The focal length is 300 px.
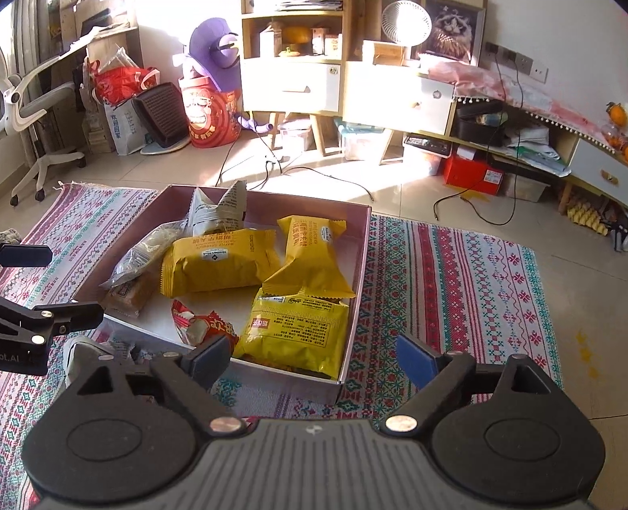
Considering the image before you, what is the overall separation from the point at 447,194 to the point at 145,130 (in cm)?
144.0

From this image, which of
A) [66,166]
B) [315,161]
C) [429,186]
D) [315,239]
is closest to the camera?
[315,239]

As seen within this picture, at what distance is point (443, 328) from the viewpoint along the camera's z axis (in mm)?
251

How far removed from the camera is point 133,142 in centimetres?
125.5

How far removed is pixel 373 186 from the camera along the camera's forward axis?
1.023 metres

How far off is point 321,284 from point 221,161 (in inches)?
42.30

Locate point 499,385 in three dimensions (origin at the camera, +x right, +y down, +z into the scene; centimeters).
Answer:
(5.2, 3.6, 6.5)

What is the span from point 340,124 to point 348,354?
110.9 cm

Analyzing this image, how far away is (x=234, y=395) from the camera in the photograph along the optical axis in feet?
0.666

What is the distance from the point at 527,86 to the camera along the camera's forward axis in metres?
0.753

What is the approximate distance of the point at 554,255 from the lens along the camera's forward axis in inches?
31.89

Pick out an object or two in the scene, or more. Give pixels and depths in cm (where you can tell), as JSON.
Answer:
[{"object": "small yellow packet", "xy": [298, 331], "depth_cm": 19.6}, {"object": "office chair", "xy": [31, 116]}, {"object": "rug", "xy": [456, 276], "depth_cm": 29.8}, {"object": "clear packet", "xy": [142, 252]}, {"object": "pink box", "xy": [357, 300], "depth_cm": 21.8}]

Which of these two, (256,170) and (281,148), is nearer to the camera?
(256,170)

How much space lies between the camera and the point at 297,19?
0.872 m

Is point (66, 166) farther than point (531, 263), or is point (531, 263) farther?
point (66, 166)

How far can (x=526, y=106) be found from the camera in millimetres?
743

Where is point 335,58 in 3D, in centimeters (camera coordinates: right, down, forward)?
(7.4, -69.4, 88.3)

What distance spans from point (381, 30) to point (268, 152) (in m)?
0.672
